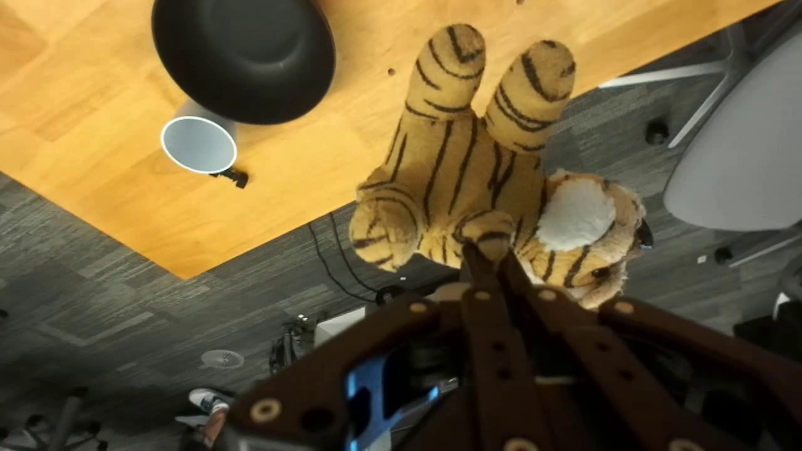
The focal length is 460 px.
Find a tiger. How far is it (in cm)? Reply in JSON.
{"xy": [458, 190], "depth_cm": 17.0}
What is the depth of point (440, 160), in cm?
17.0
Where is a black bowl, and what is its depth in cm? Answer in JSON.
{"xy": [246, 49], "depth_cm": 51.0}
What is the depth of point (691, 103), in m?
1.469
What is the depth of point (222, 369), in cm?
270.5
